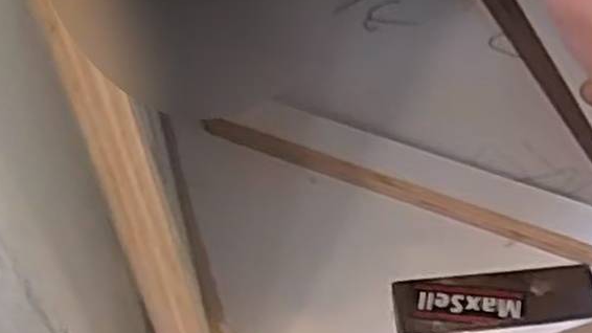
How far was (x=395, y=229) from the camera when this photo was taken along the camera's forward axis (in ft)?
1.93

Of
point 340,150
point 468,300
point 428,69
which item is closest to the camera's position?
point 468,300

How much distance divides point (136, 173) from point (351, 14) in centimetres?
45.7

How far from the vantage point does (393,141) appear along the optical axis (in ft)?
2.00

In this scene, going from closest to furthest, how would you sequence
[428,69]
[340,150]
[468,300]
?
1. [468,300]
2. [340,150]
3. [428,69]

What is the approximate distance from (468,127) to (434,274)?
0.14m

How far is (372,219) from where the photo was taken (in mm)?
595

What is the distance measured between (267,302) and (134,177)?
0.25 metres

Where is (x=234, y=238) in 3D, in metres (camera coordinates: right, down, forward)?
(-0.042, 0.050, 0.598)

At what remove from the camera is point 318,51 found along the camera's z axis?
0.70m

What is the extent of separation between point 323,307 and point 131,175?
26.0 centimetres

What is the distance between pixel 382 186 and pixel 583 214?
0.14 m

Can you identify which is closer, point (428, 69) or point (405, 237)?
point (405, 237)

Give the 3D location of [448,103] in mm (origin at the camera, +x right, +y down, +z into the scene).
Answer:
(121, -50, 660)

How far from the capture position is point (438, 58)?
701 millimetres

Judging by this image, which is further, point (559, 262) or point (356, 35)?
point (356, 35)

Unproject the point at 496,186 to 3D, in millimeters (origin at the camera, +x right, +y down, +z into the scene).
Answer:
(141, 14, 579)

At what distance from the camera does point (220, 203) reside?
0.62 meters

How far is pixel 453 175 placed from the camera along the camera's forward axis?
0.59 m

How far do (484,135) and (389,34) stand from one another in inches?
5.58

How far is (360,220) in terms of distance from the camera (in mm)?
597

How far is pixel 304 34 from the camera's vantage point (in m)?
0.71
